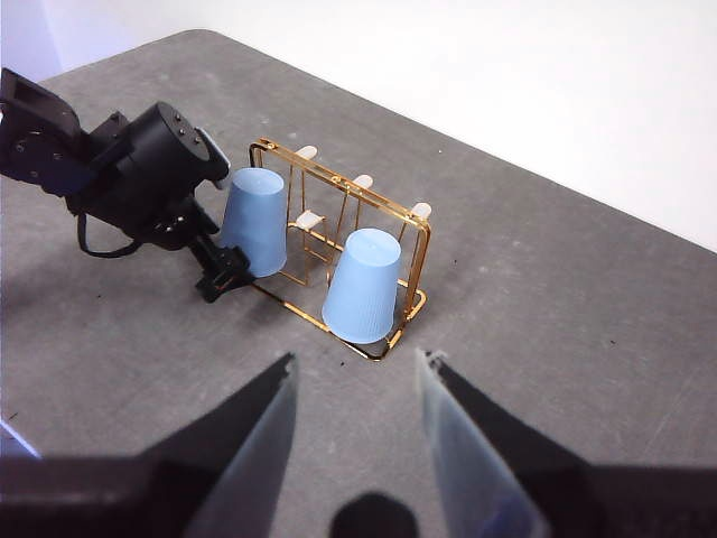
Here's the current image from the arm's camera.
Camera-to-point (154, 33) range? Reply in plain English.

It's roughly 118.6 centimetres from the lens.

Give me the range from the camera to point (257, 474). Reply in plain English.

Roughly 9.1 centimetres.

Not the pixel distance, the real one: how far is point (213, 37) from point (419, 215)? Reply in plain English.

My estimate is 80.7 centimetres.

So which is further, point (419, 215) or point (287, 81)? Reply in plain English.

That's point (287, 81).

How far is point (638, 198) located from point (257, 474)? Reply in plain English.

Somewhere around 85.7 centimetres.

Need depth of point (213, 37) from the camera. Reply in plain English.

Maybe 106.6 centimetres.

How far back from the lens is point (638, 198)? Reply in plain English.

80.6 centimetres or so.

